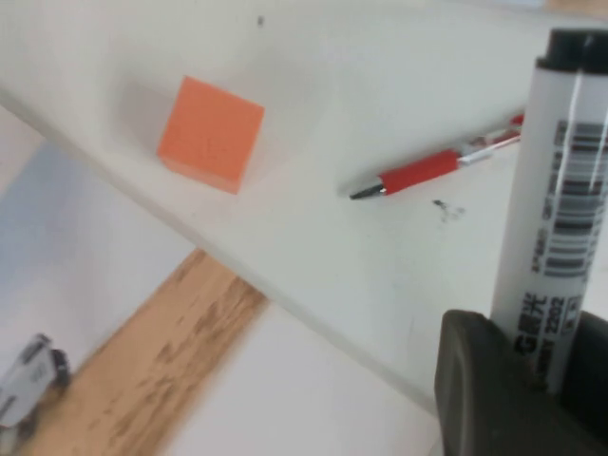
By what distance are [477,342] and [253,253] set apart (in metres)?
0.188

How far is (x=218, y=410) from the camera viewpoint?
0.875ft

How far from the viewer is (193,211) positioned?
0.266 m

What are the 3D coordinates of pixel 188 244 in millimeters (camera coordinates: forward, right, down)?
(264, -50, 4)

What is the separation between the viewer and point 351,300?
0.911 feet

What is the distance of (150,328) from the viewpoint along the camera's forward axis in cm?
26.1

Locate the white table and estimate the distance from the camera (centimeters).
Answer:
(333, 85), 27.9 centimeters

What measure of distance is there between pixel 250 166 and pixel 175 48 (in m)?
0.064

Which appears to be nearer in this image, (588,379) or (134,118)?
(588,379)

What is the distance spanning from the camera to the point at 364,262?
0.917 ft

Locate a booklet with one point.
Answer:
(93, 249)

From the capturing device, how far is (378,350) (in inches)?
10.85

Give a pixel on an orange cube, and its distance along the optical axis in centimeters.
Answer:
(210, 132), 24.4 centimeters

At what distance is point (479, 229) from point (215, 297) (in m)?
0.133

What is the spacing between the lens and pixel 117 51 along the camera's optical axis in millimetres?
264

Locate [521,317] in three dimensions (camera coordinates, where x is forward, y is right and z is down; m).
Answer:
(0.099, 0.038, 0.014)

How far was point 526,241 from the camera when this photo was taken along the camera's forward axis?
0.096 metres

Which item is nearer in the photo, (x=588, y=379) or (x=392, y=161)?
(x=588, y=379)

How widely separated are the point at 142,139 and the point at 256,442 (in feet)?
0.490

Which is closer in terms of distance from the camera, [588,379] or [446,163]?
[588,379]

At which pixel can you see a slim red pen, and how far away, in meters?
(433, 170), 0.286 meters
